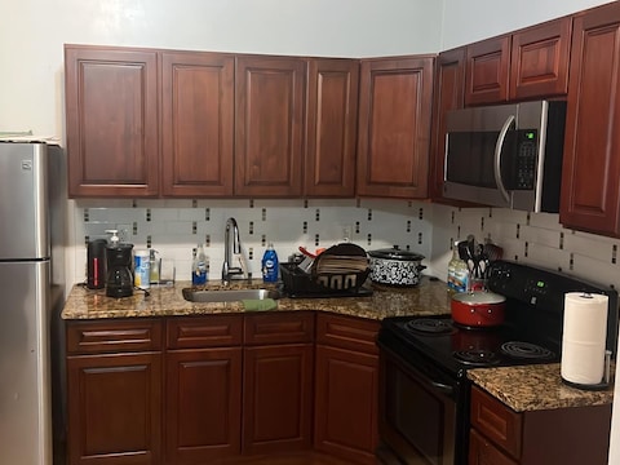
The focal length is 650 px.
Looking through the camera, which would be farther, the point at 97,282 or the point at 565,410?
the point at 97,282

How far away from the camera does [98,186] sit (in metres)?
3.22

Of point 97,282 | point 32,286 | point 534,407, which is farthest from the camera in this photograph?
point 97,282

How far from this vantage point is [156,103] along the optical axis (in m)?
3.24

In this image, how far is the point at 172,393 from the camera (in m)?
3.16

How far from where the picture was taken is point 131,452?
10.3ft

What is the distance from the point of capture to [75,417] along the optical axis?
9.98 ft

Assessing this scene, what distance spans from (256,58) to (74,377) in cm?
181

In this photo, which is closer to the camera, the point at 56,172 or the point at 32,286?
the point at 32,286

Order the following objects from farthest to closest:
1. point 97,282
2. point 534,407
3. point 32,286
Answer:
point 97,282, point 32,286, point 534,407

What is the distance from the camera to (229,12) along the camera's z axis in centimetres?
361

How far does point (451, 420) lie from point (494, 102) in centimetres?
136

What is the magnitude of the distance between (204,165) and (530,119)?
1.62 m

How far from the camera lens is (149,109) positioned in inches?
127

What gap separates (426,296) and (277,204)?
1.01 metres

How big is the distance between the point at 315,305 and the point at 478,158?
3.57 feet

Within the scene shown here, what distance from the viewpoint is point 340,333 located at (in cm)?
329

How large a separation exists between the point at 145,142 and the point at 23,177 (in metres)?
0.64

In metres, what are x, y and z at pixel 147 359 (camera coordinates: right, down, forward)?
(-0.78, 0.61, 3.11)

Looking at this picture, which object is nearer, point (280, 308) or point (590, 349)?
point (590, 349)

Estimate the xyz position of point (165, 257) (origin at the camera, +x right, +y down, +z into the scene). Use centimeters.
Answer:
(-82, 14, 369)

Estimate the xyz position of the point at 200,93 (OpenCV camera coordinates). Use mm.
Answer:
(-556, -707, 3301)

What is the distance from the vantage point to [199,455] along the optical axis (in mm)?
3233
